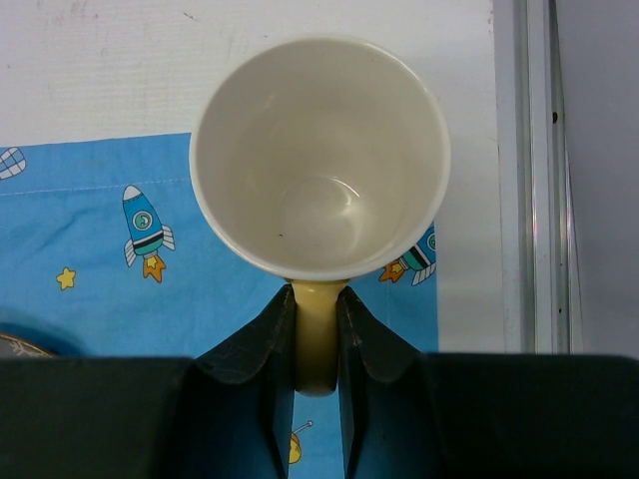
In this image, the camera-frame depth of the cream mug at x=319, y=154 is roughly 16.0 cm.
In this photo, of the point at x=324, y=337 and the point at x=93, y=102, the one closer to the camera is the point at x=324, y=337.
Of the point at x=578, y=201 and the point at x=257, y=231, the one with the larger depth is the point at x=578, y=201.
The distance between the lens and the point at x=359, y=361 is 7.5 cm.
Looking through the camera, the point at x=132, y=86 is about 22.6 cm away.
